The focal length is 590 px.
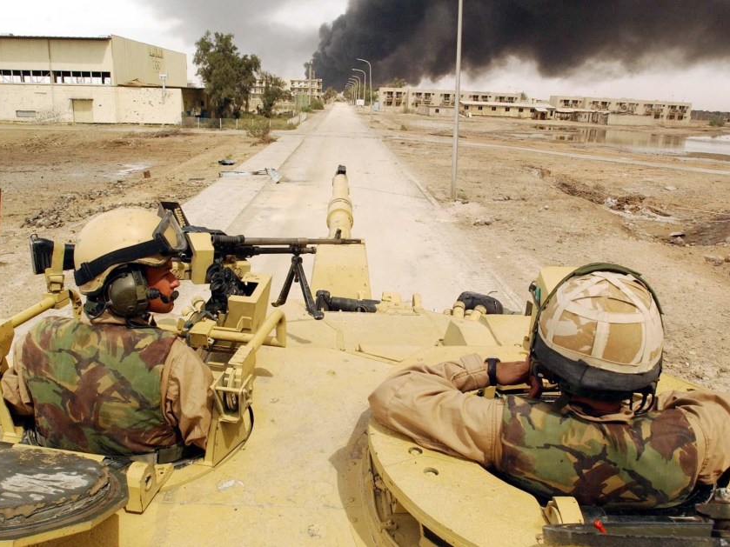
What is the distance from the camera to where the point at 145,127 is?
48.3 m

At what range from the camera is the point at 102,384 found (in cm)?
228

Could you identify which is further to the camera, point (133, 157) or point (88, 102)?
point (88, 102)

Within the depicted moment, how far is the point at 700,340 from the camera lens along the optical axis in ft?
27.5

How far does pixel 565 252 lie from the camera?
42.6ft

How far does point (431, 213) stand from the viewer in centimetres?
1666

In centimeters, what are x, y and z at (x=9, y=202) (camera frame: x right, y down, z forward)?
(-1128, -226, 1836)

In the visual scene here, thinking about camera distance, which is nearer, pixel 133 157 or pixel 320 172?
pixel 320 172

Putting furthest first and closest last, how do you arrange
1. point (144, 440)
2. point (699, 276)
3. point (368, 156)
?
point (368, 156)
point (699, 276)
point (144, 440)

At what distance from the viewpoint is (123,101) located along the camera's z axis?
161 ft

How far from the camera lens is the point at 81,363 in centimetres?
229

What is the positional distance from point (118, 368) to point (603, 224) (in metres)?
15.6

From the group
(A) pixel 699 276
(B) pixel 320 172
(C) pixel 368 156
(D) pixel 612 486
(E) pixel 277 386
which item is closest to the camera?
(D) pixel 612 486

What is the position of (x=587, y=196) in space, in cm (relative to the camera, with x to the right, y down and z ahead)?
(775, -267, 2056)

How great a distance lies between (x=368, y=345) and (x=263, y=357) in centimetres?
83

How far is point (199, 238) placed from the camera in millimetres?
3868

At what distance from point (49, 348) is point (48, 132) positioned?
150 ft

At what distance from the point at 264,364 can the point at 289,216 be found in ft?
39.5

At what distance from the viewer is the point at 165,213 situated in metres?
2.62

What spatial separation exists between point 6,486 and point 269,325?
1649mm

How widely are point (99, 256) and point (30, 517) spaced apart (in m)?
1.16

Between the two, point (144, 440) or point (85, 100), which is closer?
point (144, 440)

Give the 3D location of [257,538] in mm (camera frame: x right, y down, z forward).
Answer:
(-419, 1029, 2266)
